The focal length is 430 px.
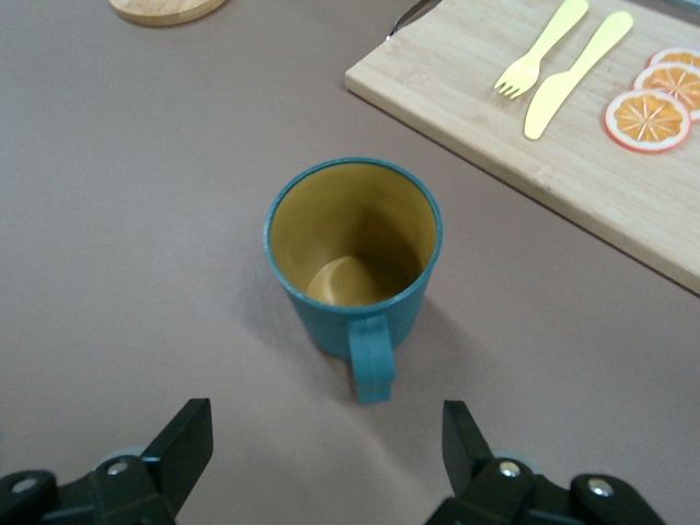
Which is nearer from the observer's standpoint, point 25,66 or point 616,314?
point 616,314

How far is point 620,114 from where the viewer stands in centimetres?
31.9

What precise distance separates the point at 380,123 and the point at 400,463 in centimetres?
26.0

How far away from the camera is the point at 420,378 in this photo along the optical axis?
10.11 inches

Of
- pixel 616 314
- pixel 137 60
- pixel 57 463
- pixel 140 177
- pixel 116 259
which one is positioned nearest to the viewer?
pixel 57 463

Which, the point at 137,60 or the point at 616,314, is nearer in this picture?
the point at 616,314

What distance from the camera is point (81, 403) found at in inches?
10.19

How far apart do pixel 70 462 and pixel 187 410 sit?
16.3 centimetres

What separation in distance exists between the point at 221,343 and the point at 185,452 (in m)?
0.148

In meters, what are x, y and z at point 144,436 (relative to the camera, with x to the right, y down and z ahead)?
(-0.123, 0.100, 0.248)

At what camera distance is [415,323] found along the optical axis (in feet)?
0.898

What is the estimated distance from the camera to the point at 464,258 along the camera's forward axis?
0.293m

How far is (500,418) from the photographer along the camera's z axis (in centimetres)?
24.4

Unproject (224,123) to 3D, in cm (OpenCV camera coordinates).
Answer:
(-11.1, -12.4, 36.4)

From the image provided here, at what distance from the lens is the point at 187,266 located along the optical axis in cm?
30.0

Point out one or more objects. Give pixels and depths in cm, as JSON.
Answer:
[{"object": "cup", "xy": [352, 264], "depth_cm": 29.2}]

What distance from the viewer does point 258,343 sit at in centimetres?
27.1

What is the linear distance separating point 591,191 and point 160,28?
0.435 m
